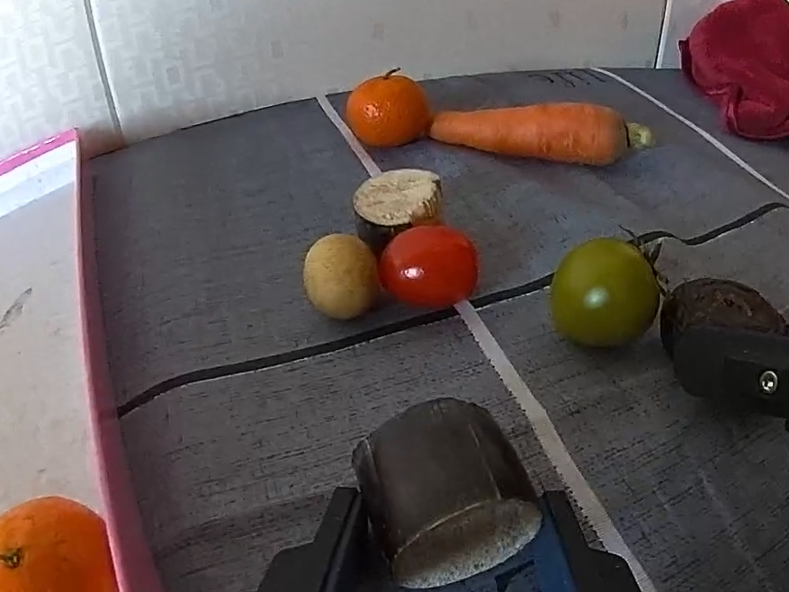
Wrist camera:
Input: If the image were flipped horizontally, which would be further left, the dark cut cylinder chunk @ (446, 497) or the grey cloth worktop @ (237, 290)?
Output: The dark cut cylinder chunk.
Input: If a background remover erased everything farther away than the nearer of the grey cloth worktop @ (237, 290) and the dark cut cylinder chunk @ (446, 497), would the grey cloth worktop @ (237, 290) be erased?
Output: Yes.
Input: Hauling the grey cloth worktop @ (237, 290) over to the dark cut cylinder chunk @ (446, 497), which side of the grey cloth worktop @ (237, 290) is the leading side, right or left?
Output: Right.
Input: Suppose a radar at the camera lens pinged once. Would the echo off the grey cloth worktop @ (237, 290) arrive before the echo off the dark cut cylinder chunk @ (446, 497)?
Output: No.
